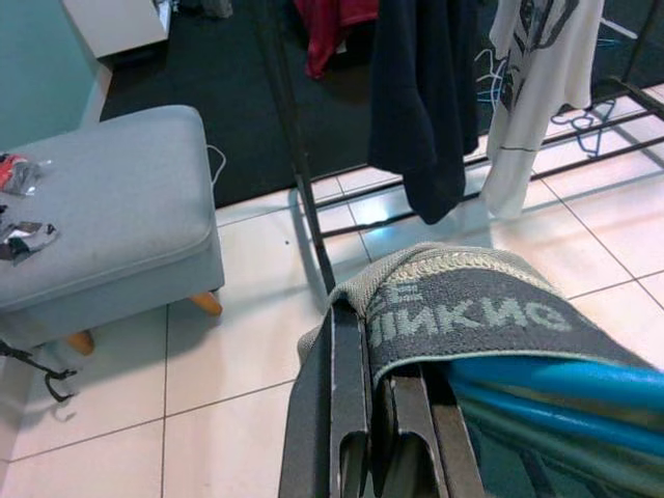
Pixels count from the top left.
From the viewpoint, the surface at (540, 190) is farther than the surface at (154, 148) by approximately 26 cm.
The scene depth at the surface at (474, 238) is 113 cm.
The depth of the surface at (481, 270) is 9 cm.
